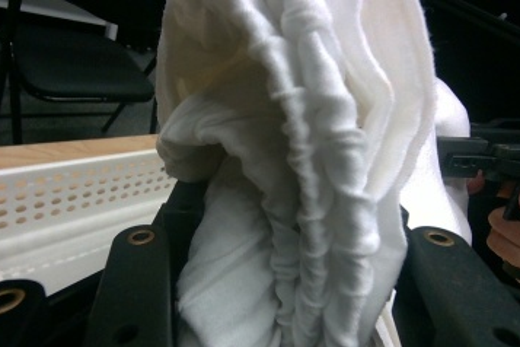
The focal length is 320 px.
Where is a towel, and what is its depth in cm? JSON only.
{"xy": [296, 94], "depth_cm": 5.7}
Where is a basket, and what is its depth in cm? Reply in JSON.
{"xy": [29, 220], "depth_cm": 30.1}
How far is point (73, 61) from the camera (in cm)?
90.6
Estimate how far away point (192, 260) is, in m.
0.073
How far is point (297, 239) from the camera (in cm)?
6.8
